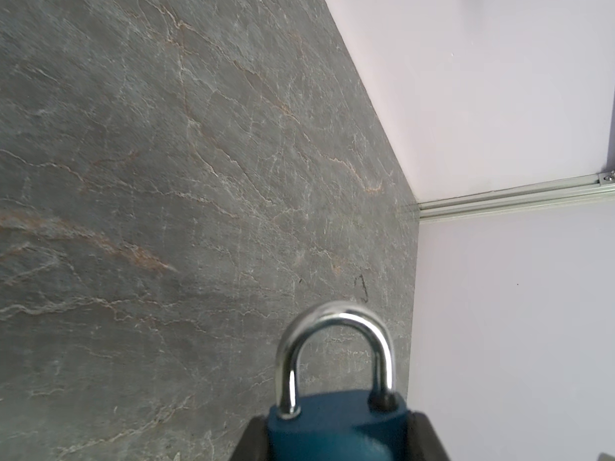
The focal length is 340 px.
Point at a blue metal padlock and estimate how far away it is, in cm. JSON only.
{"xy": [336, 440], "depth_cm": 7.7}
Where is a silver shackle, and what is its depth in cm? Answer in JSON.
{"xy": [339, 311], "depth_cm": 8.9}
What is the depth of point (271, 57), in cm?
33.9
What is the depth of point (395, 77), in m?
0.560
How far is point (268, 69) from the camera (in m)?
0.334
